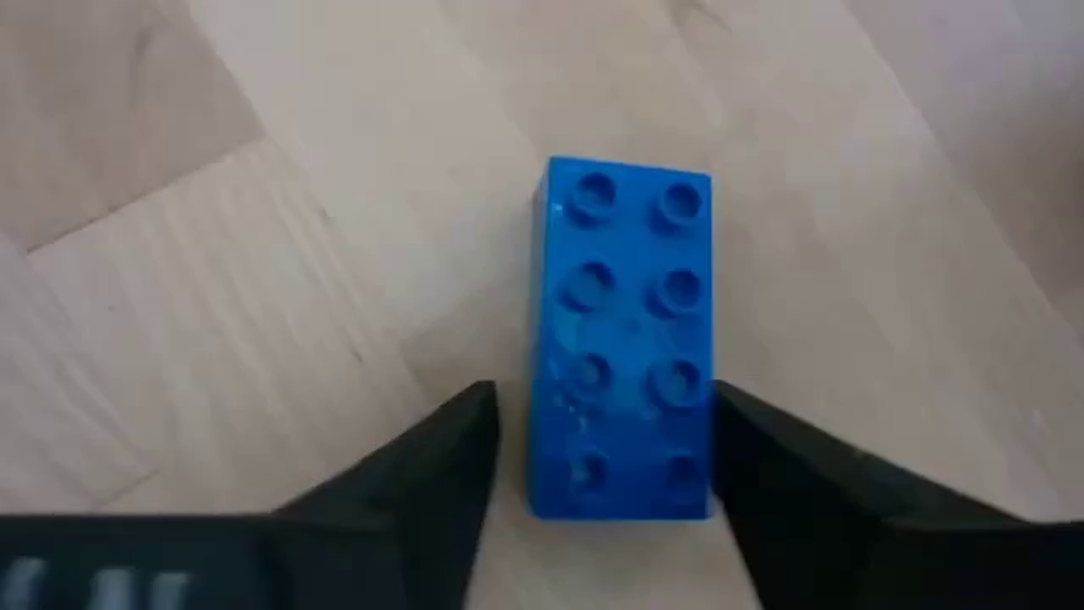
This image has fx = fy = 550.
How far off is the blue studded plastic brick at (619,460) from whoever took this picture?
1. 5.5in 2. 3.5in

2. 3.5in

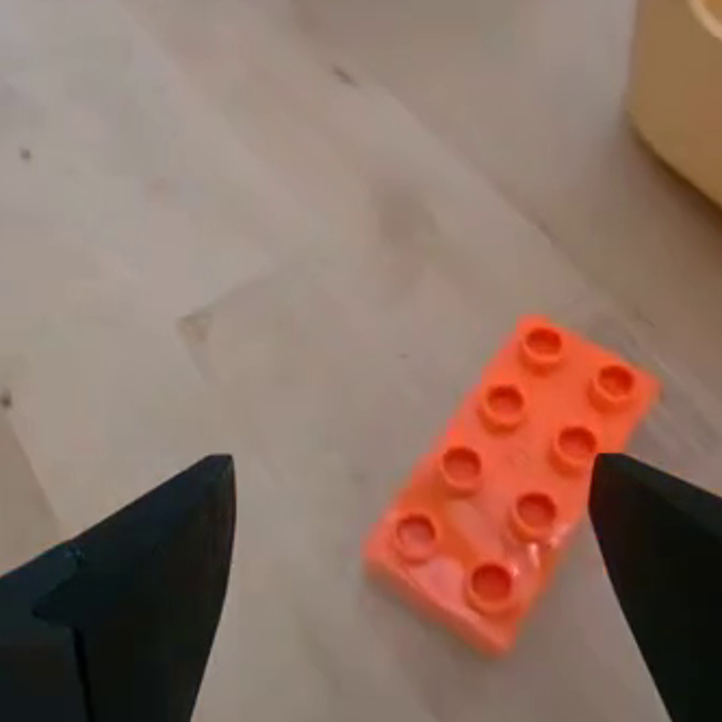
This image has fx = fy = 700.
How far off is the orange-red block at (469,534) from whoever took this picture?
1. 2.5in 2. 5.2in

2. 5.2in

